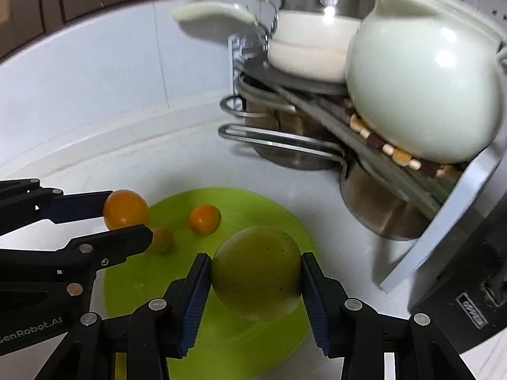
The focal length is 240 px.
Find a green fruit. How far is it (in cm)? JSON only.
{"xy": [256, 267], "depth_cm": 10.0}
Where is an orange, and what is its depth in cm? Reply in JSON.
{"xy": [126, 209], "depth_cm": 13.9}
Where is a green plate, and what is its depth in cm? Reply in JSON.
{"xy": [232, 349], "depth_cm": 17.5}
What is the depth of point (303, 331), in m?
0.179
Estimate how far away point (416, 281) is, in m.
0.223
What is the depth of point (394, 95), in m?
0.140
